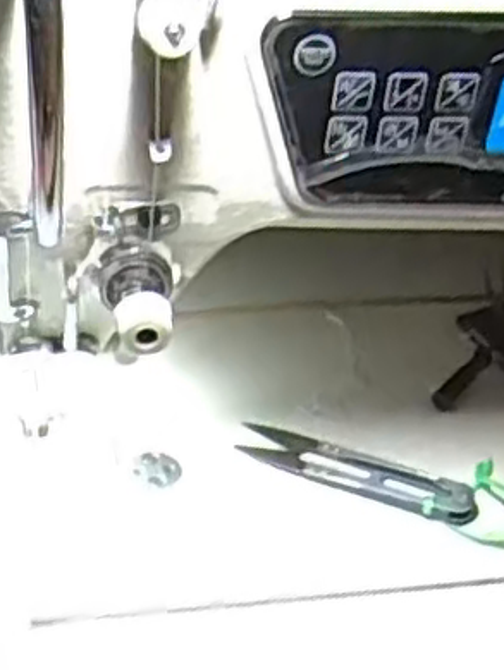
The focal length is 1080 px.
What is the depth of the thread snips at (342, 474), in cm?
45.2
